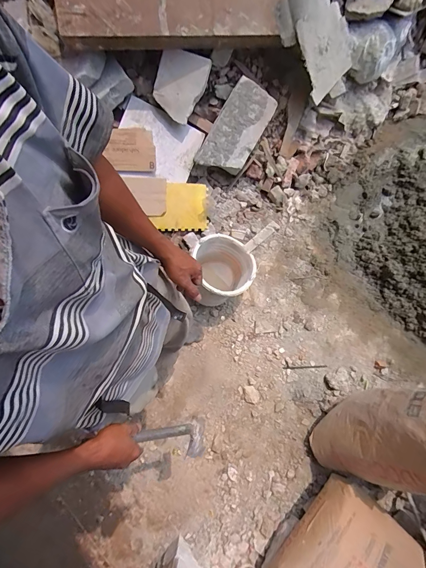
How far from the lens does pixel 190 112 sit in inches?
54.28

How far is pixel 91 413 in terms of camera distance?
1.745 feet

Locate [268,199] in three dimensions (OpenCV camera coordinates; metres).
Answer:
(0.266, -0.402, 1.534)

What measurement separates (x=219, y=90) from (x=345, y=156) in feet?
2.265

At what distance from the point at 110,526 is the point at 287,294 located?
111.8cm

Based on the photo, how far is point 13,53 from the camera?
26.1 centimetres

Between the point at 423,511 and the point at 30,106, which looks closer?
the point at 30,106

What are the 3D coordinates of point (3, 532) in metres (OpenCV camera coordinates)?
(-0.834, 0.988, 1.281)

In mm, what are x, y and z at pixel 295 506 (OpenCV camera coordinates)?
(301, 813, 1177)

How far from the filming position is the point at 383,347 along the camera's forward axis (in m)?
1.378

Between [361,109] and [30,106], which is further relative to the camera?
[361,109]

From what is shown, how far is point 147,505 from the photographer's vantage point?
1176mm

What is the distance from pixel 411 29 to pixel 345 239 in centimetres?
99.1

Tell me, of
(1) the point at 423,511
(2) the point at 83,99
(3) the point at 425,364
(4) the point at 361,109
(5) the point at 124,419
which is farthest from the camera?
(4) the point at 361,109

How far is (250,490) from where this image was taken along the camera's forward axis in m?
1.163

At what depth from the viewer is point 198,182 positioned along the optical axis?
1507mm

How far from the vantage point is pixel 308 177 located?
4.936ft

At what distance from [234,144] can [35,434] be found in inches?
53.17

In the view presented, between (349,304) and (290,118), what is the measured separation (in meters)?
0.898

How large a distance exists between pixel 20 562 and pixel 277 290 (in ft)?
4.830

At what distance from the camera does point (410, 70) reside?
5.265 ft

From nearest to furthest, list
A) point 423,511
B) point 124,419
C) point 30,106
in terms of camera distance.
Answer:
point 30,106 → point 124,419 → point 423,511

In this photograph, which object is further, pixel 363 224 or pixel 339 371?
pixel 363 224
